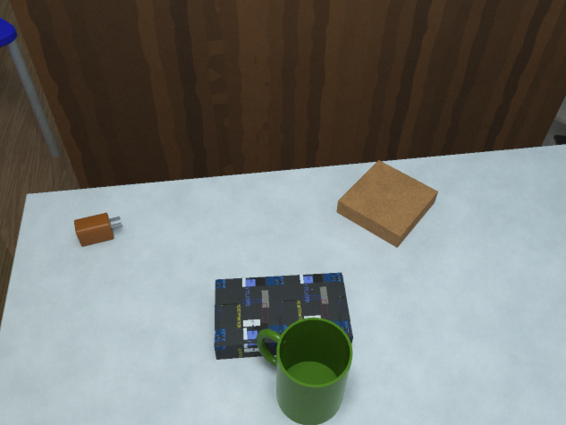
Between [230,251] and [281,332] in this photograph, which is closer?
[281,332]

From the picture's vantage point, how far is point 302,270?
81.7cm

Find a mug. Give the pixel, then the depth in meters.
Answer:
(310, 363), 0.716 meters

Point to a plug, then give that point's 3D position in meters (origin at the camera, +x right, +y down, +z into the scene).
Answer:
(96, 229), at (-0.270, 0.025, 0.821)

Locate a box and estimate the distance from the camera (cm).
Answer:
(274, 309), 73.3 cm

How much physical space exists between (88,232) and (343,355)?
41.5 centimetres

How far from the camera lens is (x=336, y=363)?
68.6 cm

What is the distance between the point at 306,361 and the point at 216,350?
116mm

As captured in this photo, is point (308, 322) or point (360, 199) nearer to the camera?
point (308, 322)

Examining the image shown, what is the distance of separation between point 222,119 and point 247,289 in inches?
22.13

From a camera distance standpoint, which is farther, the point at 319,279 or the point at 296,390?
the point at 319,279

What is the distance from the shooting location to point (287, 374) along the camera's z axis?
1.950 feet

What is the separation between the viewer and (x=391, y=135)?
52.23 inches

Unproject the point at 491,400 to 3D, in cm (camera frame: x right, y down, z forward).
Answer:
(26.5, 23.9, 68.7)

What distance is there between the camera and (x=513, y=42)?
1.172 metres

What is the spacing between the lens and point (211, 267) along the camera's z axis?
2.686 feet

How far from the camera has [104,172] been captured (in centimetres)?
128.1

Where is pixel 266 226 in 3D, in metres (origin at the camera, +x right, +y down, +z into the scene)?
(-0.026, 0.023, 0.872)

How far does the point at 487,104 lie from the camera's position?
4.252 ft

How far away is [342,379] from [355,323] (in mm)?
167
